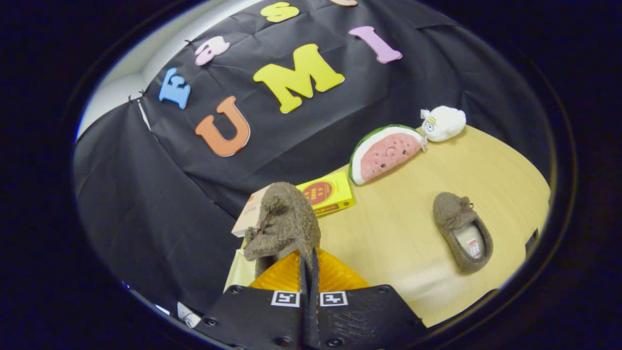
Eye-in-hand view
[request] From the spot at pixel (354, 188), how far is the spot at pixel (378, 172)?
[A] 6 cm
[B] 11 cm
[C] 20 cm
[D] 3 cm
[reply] B
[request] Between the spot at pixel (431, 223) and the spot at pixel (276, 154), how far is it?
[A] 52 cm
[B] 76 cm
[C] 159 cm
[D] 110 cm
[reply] B
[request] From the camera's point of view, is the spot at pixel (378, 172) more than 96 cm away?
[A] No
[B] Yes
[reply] A
